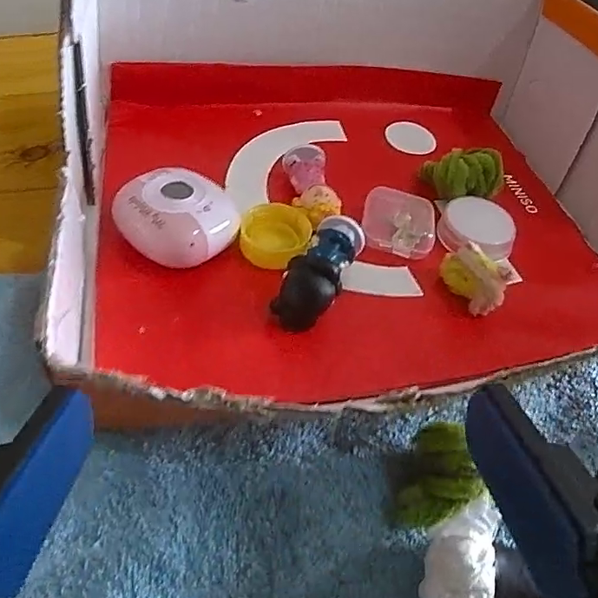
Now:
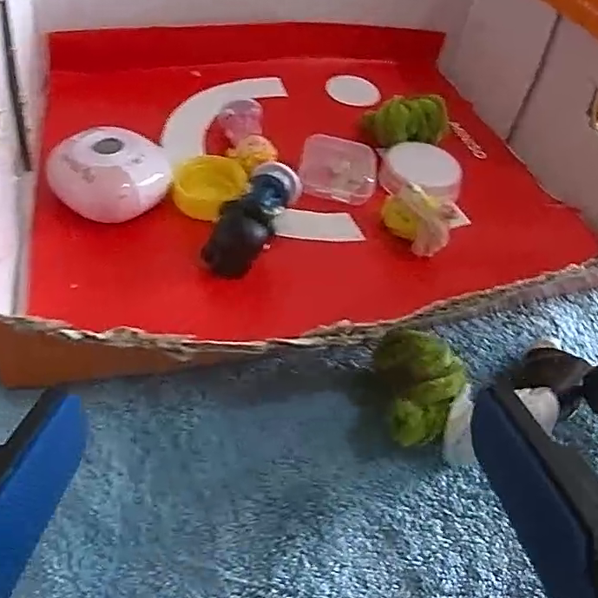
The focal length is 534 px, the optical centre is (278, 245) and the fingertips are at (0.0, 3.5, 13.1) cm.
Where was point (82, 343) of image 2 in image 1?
[166, 402]
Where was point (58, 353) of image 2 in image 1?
[137, 407]
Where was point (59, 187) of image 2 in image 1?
[127, 229]
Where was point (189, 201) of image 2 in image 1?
[256, 251]
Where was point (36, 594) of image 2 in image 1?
out of view
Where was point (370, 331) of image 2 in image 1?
[432, 398]
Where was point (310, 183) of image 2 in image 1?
[372, 237]
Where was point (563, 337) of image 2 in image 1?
out of view
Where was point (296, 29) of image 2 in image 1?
[357, 72]
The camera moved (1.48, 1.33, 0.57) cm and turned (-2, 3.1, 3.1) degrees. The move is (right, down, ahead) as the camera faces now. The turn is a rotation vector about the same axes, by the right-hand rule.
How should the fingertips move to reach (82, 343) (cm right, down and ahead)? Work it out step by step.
In image 1: (166, 402)
Lens distortion: too large to triangulate
Depth ≈ 12.9 cm
Right of the camera ≈ -5.0 cm
Down from the camera ≈ 2.5 cm
Offset = (right, down, depth) - fingertips = (-5.0, 2.5, 12.9) - (0.0, 3.5, 13.1) = (-5.0, -1.0, -0.2) cm
If I closed now, would that point be between the fingertips? maybe
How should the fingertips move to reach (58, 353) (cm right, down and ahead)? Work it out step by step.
In image 1: (137, 407)
Lens distortion: too large to triangulate
Depth ≈ 13.7 cm
Right of the camera ≈ -6.1 cm
Down from the camera ≈ 3.0 cm
Offset = (right, down, depth) - fingertips = (-6.1, 3.0, 13.7) - (0.0, 3.5, 13.1) = (-6.1, -0.5, 0.6) cm
If I closed now, would that point be between the fingertips? no
